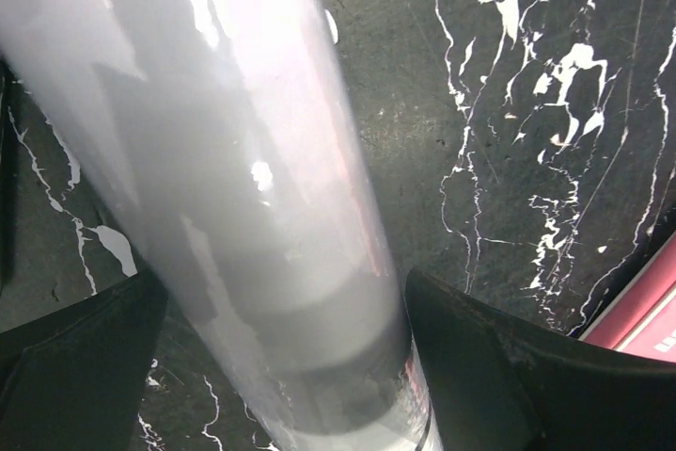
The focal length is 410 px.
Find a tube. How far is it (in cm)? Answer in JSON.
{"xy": [189, 88], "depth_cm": 7.7}
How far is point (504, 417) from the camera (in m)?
0.08
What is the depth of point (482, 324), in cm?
9.2
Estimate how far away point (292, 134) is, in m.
0.09
